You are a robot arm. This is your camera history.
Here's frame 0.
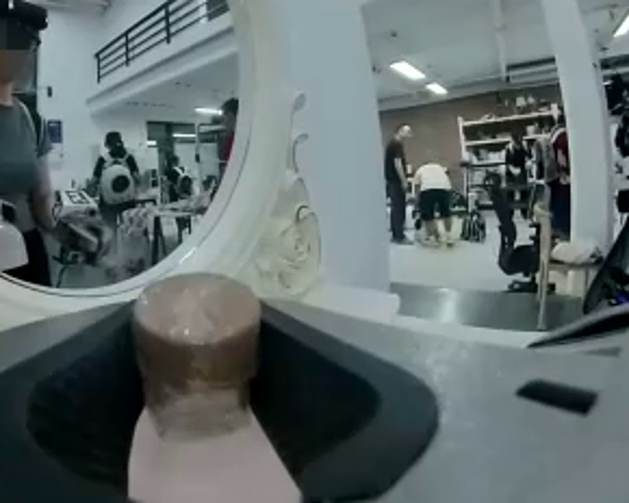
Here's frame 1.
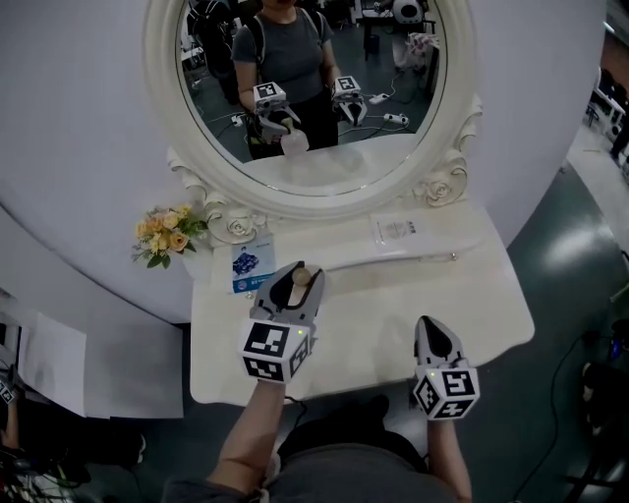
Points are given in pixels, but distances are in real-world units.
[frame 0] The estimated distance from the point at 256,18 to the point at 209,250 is 33.5 cm.
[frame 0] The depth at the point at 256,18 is 38.9 cm.
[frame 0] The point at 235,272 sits 38.6 cm from the camera.
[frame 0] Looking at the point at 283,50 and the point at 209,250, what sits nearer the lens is the point at 209,250.
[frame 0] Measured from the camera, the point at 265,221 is 42.1 cm away.
